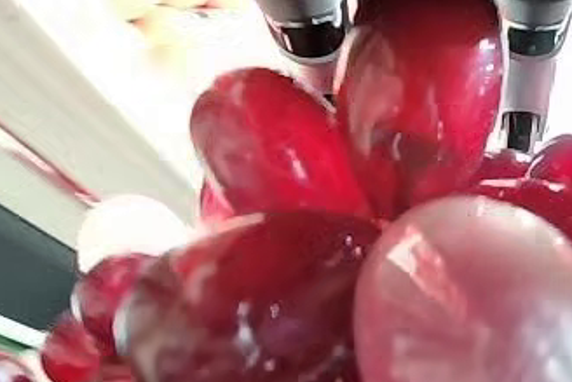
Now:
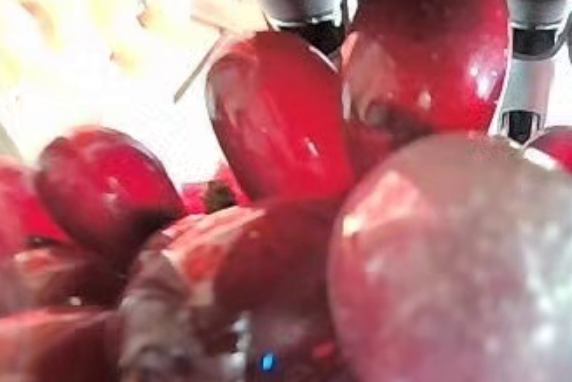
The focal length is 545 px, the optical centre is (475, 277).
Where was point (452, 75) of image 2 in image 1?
moved
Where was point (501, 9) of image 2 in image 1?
moved
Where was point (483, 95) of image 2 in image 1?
moved
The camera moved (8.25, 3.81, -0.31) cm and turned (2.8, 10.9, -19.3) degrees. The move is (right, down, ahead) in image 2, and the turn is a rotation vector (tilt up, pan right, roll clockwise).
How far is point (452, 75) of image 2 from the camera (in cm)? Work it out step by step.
In image 1: it moved, so can't triangulate
Depth ≈ 7.0 cm
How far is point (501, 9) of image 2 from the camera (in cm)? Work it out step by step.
In image 1: it moved, so can't triangulate
Depth ≈ 7.5 cm
